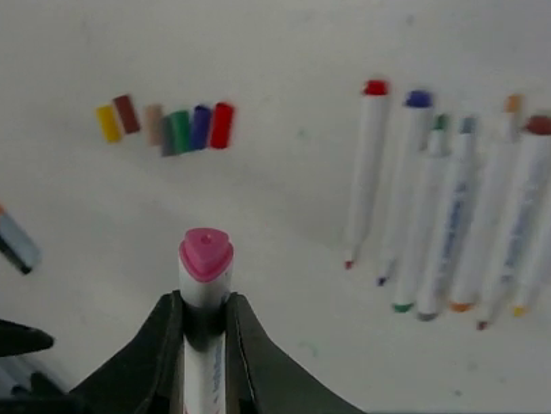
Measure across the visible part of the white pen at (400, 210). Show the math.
Real span: about 10.5 cm
Opposite edges: (390, 277), (420, 89)
Span in pixels = sqrt((420 - 390)^2 + (277 - 89)^2) = 190 px
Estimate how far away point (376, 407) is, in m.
0.338
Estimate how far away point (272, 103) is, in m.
0.331
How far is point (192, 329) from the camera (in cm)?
13.9
